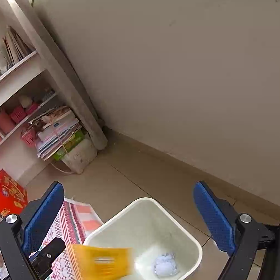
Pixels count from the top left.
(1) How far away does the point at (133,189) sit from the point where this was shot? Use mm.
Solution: 779 mm.
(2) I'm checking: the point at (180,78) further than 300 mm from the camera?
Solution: Yes.
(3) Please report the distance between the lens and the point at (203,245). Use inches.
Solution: 18.4 in.
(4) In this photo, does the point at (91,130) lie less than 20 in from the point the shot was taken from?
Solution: No.
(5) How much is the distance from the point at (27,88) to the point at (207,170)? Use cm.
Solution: 117.2 cm.
